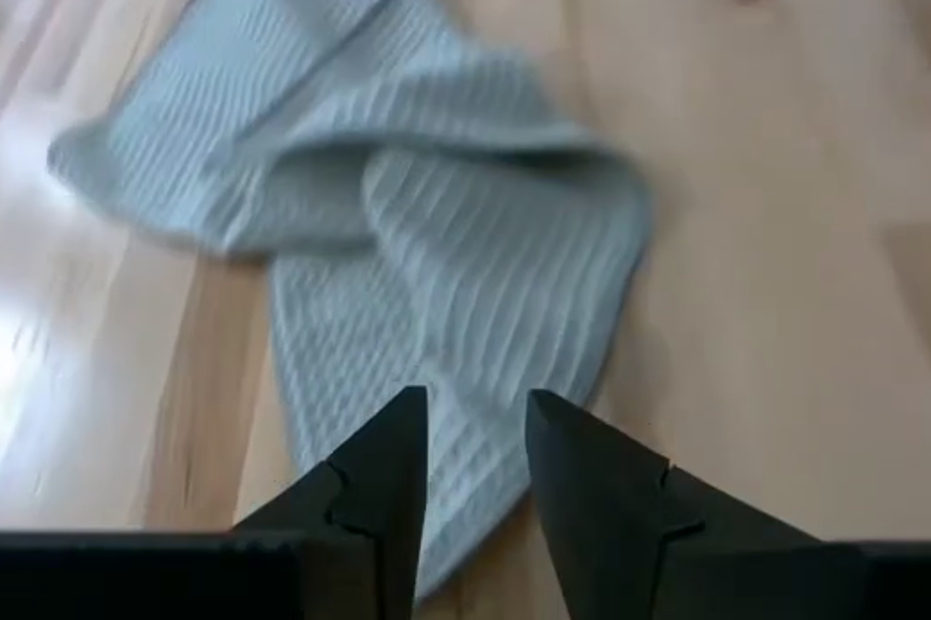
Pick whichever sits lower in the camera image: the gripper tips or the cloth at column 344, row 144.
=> the gripper tips
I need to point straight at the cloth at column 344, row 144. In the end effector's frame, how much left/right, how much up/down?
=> 4.7 centimetres to the left, 4.2 centimetres up
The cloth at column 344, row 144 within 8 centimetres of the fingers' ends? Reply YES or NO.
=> NO
